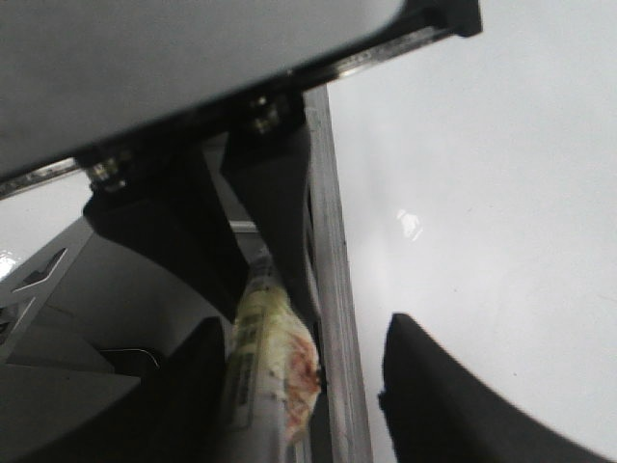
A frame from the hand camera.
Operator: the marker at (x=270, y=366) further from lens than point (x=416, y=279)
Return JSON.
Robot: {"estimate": false}
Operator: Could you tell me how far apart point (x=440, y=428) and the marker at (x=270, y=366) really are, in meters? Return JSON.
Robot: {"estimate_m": 0.042}
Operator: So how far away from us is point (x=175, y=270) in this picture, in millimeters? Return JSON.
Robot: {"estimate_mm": 129}
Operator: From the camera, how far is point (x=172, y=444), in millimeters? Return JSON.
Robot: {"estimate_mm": 67}
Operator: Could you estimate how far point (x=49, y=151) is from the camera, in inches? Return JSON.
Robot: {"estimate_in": 2.4}
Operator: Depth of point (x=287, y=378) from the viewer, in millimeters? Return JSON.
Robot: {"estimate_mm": 109}
